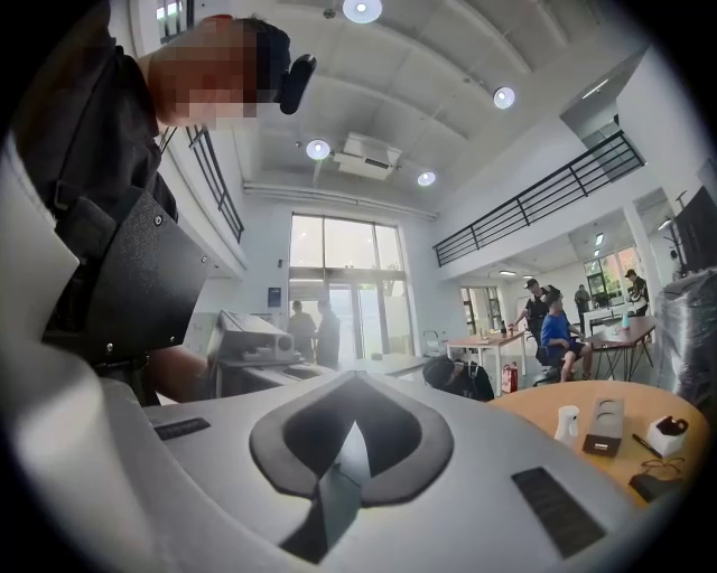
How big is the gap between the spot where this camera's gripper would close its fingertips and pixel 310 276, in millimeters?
5733

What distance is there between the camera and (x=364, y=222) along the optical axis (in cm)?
689.8

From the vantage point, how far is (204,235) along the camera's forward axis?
2.18 meters

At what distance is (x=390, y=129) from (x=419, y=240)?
4.58 m

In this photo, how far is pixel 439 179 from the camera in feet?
20.98

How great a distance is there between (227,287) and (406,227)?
23.293 ft

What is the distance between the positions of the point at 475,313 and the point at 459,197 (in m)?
5.79

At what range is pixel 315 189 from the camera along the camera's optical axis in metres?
5.40

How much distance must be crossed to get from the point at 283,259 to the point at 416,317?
518.1 cm

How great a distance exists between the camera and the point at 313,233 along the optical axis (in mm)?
5970

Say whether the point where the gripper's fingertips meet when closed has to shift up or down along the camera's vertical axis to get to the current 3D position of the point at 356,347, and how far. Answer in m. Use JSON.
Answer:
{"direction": "down", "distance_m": 2.121}

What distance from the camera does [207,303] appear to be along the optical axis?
12.711 feet

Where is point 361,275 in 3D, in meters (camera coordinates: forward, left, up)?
(6.295, -0.134, 0.335)

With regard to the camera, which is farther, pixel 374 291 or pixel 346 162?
pixel 374 291

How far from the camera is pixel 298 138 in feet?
14.11

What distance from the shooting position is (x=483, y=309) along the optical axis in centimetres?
806.7

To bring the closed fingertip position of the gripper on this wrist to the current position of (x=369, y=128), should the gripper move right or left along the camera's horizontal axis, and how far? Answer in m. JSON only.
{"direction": "right", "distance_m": 0.379}

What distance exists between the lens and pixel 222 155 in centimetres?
276.0

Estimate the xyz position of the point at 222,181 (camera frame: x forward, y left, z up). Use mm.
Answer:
(2827, 3025, 2308)

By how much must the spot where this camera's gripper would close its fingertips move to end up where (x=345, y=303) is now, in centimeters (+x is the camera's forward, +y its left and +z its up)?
(576.0, 41.6, -61.5)

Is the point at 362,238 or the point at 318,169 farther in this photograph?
the point at 362,238

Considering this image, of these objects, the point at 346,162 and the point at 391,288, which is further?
the point at 391,288

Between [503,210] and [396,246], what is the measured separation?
4.34 meters

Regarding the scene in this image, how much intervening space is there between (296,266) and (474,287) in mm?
8784

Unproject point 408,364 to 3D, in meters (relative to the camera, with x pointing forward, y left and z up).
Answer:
(2.139, -0.693, -1.090)
